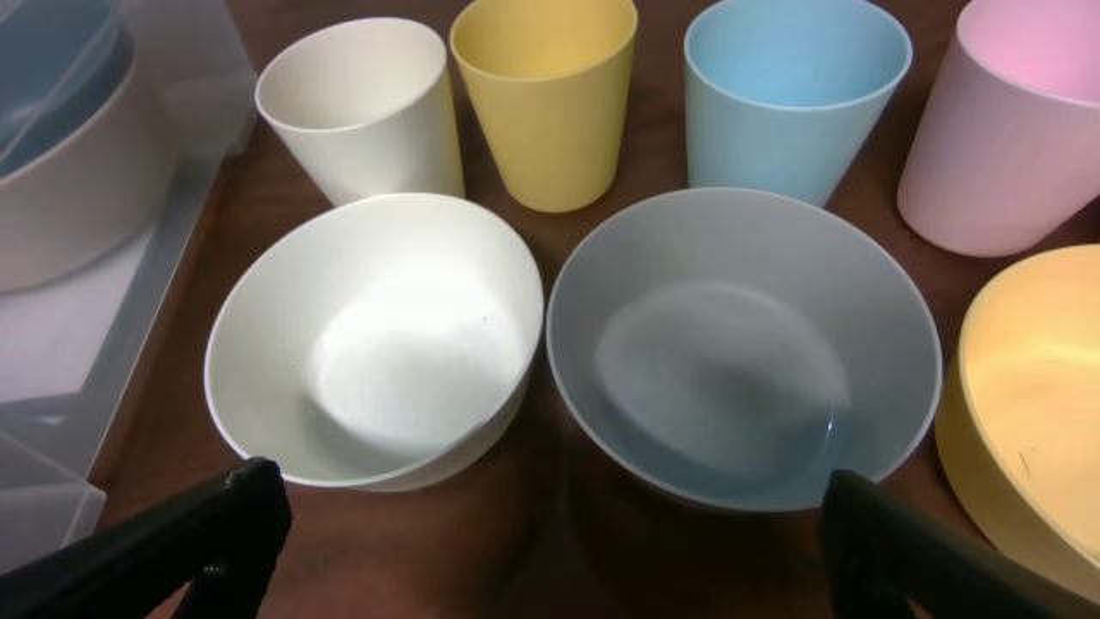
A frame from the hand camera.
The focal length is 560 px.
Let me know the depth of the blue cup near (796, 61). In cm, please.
Around 23.2 centimeters.
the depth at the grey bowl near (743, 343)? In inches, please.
Roughly 8.8 inches from the viewpoint.
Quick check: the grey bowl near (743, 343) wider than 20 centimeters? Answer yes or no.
No
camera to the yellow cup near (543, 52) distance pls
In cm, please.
26.4 centimeters, roughly.
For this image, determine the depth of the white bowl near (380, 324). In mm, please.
It's about 251 millimeters away.
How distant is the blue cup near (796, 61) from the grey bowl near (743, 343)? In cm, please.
Looks like 12.0 centimeters.
